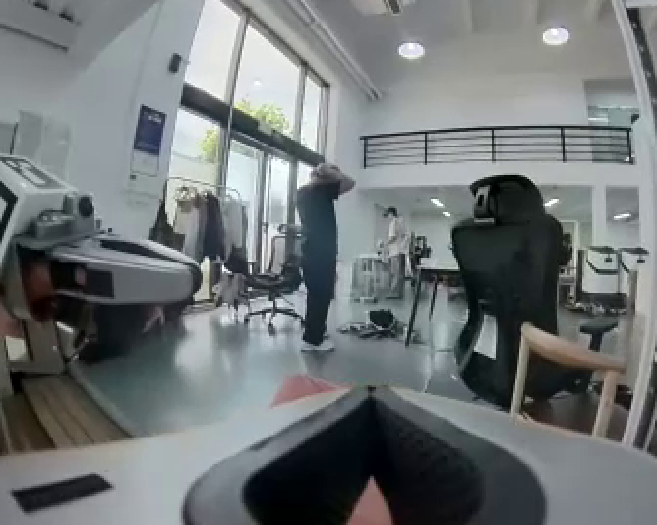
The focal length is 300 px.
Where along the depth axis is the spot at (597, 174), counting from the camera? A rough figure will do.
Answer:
4.2m
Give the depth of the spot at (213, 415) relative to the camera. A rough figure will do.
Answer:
1.6m
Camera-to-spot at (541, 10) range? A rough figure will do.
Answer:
3.9m
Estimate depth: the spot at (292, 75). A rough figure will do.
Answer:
5.0m
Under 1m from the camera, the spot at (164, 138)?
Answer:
no
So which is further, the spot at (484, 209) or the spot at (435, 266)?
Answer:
the spot at (435, 266)
